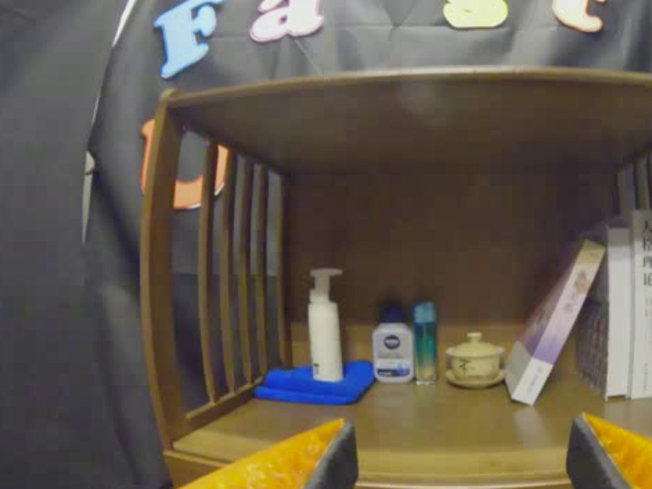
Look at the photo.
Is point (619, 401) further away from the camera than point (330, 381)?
no
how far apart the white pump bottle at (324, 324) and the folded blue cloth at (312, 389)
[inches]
Around 4.4 inches, point to point.
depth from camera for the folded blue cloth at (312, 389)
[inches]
Looks like 22.1 inches.
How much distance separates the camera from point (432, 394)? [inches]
Somewhere near 22.2 inches.
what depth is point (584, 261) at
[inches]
18.1 inches.
